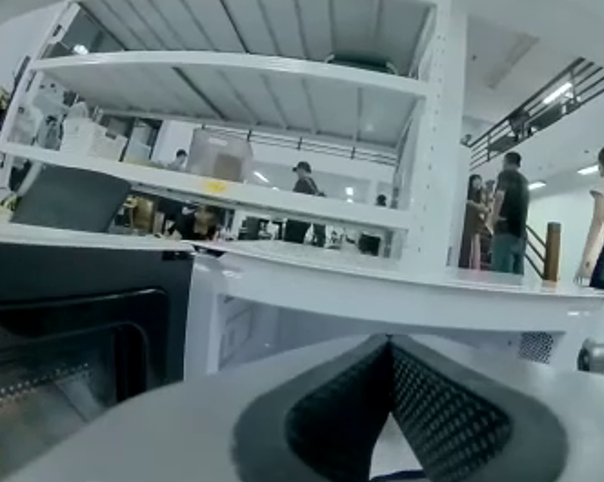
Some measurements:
I'm wondering how far point 210,108 is from point 586,213. [cm] Write numbers in words.

Five hundred eight centimetres

Distance of point 544,95 from the lens, in cm? Write numbers in words.

Two hundred ninety centimetres

Which is the more faraway one, point 586,213 or point 159,144?

Point 159,144

